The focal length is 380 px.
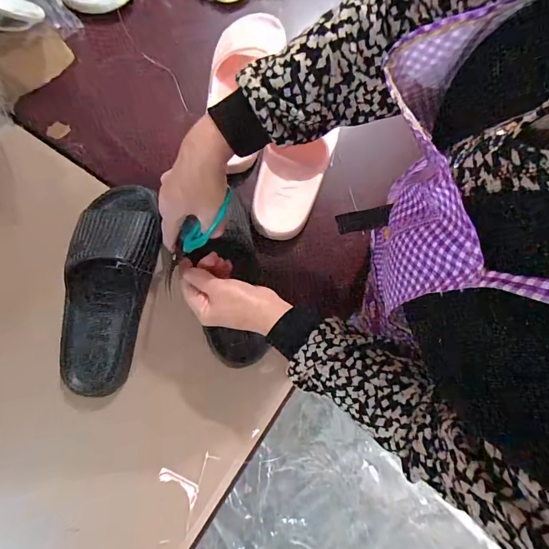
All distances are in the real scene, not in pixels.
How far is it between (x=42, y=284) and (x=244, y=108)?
0.428 meters

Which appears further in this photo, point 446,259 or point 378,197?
point 378,197

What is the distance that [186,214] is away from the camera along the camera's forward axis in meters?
0.394

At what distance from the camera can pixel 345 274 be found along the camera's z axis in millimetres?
570

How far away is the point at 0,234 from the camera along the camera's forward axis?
56.0cm

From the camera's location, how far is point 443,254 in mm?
235

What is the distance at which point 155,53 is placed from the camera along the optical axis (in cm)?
59.6

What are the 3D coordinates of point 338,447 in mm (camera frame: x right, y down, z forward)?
(209, 566, 1246)

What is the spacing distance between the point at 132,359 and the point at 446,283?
0.418 metres

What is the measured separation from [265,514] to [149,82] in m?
1.198

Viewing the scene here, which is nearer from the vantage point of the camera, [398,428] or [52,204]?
[398,428]

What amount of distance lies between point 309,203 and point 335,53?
0.817 feet

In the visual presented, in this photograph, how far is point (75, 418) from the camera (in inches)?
19.43

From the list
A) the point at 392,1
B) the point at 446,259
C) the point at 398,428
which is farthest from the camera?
the point at 398,428

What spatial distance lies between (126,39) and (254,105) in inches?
15.69

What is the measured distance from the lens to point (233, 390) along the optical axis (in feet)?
1.708

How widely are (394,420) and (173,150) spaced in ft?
1.620

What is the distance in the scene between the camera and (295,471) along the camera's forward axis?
1.213m

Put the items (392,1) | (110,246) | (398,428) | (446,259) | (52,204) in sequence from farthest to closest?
(52,204) > (110,246) > (398,428) > (392,1) > (446,259)

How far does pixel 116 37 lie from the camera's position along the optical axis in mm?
586

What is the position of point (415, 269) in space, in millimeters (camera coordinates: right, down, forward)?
(98, -4, 264)

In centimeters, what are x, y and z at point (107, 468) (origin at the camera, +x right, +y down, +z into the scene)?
(-21.1, 24.4, 48.0)

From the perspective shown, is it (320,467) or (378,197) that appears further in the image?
(320,467)
